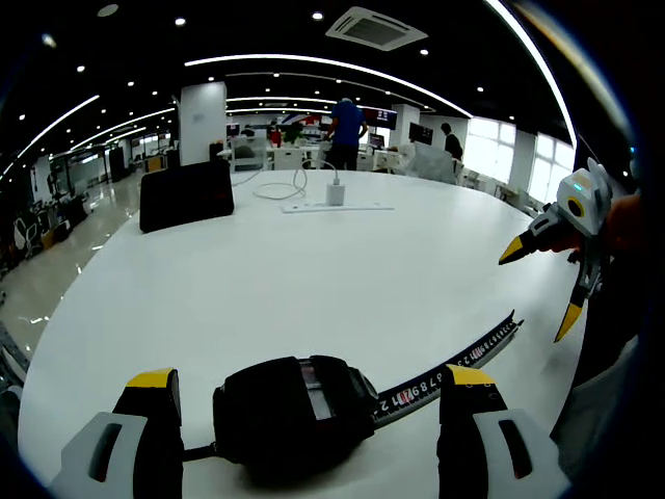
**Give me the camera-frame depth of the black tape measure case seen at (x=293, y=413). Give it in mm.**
67

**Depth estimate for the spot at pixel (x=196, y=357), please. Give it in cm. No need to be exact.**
17

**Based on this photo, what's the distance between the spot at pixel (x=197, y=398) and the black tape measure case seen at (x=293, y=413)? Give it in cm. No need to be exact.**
12

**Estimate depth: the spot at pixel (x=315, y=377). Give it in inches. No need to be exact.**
3

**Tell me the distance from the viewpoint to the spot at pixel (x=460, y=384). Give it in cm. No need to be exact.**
7

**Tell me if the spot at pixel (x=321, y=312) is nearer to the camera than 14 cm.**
nope

